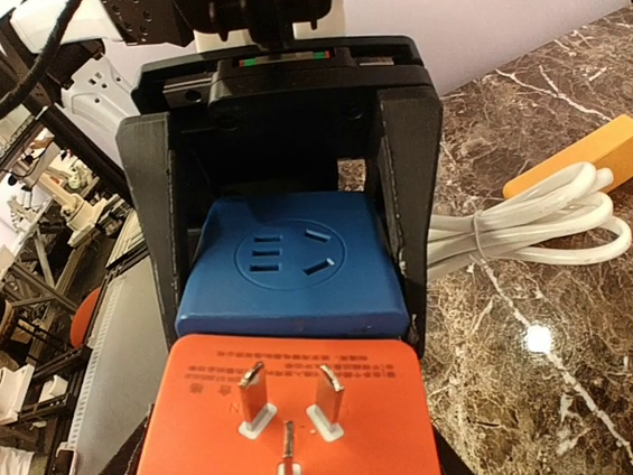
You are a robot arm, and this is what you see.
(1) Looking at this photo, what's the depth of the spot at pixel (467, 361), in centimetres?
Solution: 28 cm
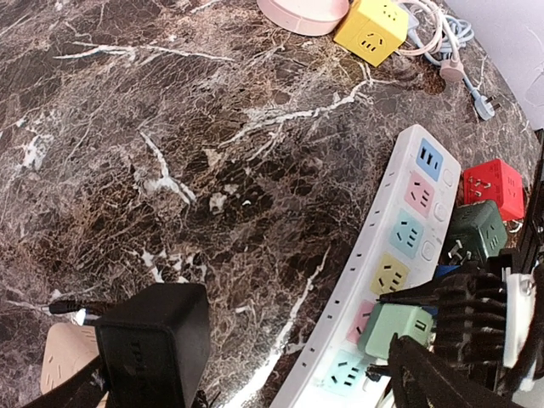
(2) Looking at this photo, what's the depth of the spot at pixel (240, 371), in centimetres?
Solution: 20 cm
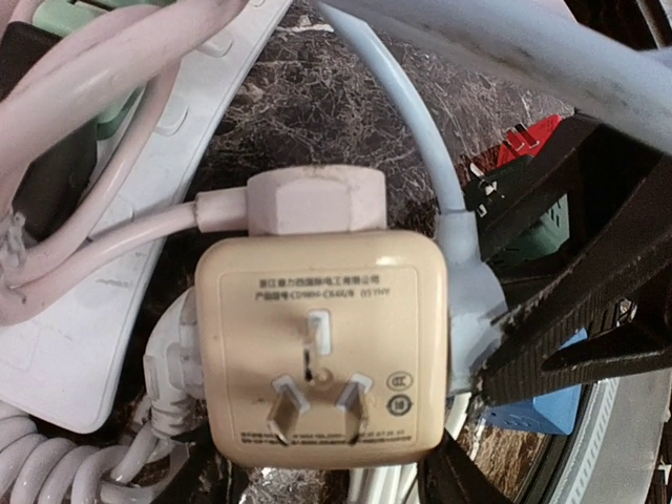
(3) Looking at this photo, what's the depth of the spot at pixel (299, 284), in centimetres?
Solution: 7 cm
